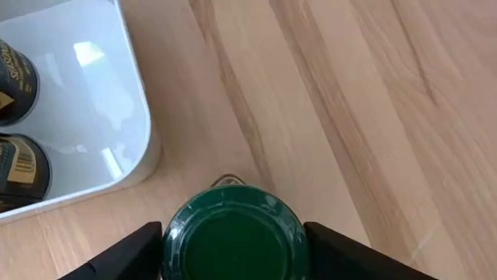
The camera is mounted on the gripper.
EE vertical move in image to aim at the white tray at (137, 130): up
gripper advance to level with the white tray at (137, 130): 10.4 centimeters
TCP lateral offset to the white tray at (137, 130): left by 5.2 centimeters
